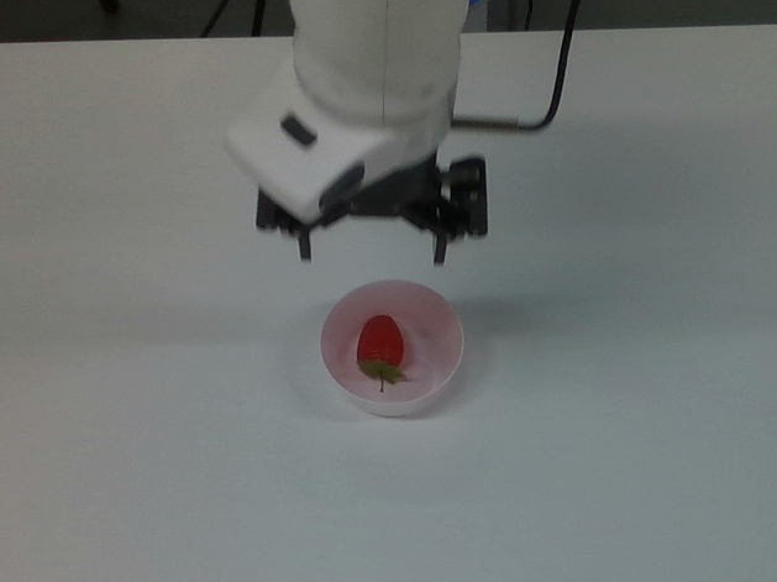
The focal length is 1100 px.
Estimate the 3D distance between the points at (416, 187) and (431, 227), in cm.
6.8
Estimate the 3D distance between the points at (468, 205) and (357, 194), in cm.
8.8
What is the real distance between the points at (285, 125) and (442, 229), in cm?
17.8
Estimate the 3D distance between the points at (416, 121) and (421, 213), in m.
0.14
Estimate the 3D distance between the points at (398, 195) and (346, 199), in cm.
3.1
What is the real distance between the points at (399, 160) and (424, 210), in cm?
12.3
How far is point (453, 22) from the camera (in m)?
0.52
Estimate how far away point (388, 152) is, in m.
0.58
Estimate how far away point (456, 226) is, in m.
0.74
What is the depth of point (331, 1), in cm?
48.9
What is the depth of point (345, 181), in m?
0.58
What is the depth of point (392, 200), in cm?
65.3
